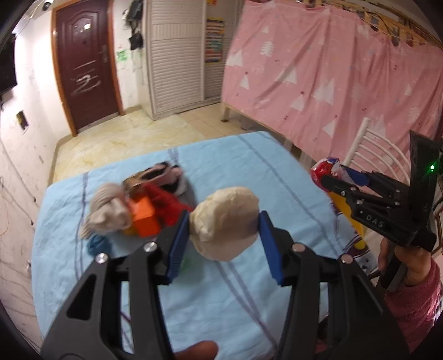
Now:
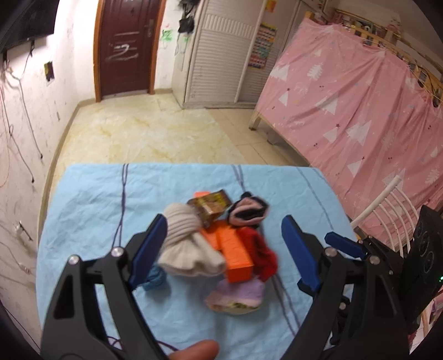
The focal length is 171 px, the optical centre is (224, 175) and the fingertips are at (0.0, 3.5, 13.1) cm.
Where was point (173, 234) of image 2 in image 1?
[96, 202]
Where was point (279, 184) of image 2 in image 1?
[215, 153]
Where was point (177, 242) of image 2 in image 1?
[99, 207]
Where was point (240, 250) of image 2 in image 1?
[146, 205]
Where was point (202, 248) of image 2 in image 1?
[112, 206]
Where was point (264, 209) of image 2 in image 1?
[166, 168]
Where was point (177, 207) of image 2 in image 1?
[104, 184]
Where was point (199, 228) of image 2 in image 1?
[118, 194]
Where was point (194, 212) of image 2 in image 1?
[123, 188]
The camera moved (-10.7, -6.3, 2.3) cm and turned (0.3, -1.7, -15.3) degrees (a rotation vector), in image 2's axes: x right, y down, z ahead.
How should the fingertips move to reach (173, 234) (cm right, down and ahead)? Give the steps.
In image 1: (96, 202)
Lens distortion: too large to triangulate
Depth by eye ≈ 14.7 cm
Right of the camera ≈ -4.7 cm
Down from the camera ≈ 5.5 cm
Offset = (right, down, depth) − fingertips = (-4.7, 5.5, 14.7) − (0.0, 3.5, 13.1) = (-4.7, 2.0, 1.6) cm
Is that point where the fingertips would close? no
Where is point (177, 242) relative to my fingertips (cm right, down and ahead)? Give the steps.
In image 1: (99, 207)
Lens distortion: too large to triangulate
Depth by eye ≈ 14.5 cm
Right of the camera ≈ -4.3 cm
Down from the camera ≈ 6.2 cm
Offset = (right, down, depth) − fingertips = (-4.3, 6.2, 14.5) − (0.0, 3.5, 13.1) = (-4.3, 2.7, 1.4) cm
Is that point where the fingertips would close? no
